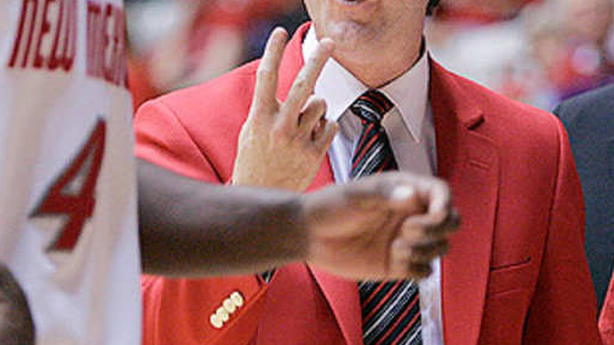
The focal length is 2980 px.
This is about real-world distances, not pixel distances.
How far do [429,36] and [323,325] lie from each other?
12511 millimetres

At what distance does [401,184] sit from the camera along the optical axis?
2983 mm

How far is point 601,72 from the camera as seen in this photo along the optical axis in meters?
13.8

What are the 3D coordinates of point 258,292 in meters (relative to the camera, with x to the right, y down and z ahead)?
(-0.08, 0.20, 4.97)

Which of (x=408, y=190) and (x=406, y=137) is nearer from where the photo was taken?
(x=408, y=190)

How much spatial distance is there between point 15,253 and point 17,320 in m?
0.27

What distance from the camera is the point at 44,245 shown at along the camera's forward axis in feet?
9.55

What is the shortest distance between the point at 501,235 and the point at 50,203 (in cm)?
278

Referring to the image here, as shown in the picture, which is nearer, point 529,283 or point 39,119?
point 39,119

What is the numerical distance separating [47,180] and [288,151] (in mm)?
1710

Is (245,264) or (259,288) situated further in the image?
(259,288)

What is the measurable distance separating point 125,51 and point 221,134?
2.29 metres

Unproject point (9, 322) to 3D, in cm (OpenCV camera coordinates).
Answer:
(-26, 13, 260)

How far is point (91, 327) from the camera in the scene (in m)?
3.00

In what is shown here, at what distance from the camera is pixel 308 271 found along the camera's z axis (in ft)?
17.8

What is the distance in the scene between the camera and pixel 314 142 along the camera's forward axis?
464 cm

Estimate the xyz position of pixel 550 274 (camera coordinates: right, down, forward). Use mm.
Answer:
(463, 193, 5661)

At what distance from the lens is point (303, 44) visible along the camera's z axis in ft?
19.7

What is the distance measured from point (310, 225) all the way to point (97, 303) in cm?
26

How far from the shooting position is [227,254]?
3.31 meters

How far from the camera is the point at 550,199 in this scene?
581cm
